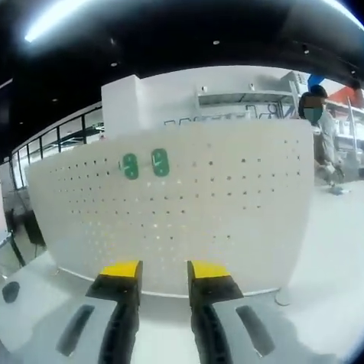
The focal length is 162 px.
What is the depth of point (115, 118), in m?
2.614
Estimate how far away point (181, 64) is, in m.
2.202
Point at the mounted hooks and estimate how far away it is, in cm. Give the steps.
Position in the image: (160, 162)
Edge pixels: (160, 148), (160, 176)
Size in the image = 176 - 148 = 28 px
Actual size ≈ 4.4 cm
Depth = focal length * actual size / size in the image = 162 * 4.4 / 28 = 25.5 cm
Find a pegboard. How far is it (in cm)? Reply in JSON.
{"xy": [213, 211], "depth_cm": 25.1}
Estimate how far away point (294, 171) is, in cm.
20.1
